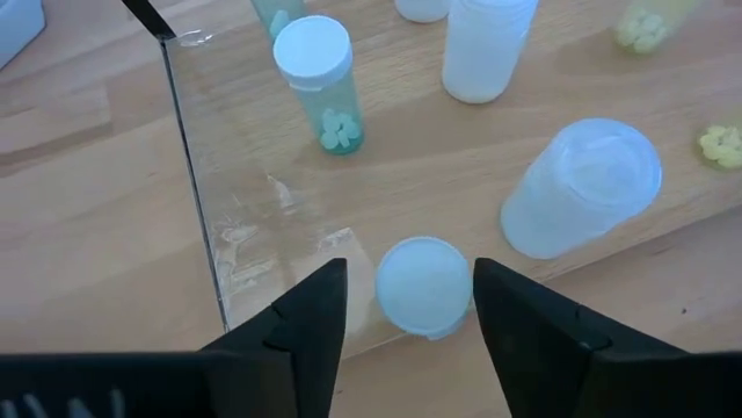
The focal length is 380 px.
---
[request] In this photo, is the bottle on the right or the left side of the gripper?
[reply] right
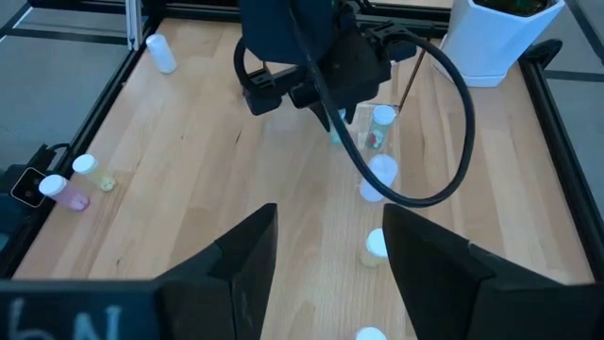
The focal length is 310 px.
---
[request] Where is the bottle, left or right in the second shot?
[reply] left
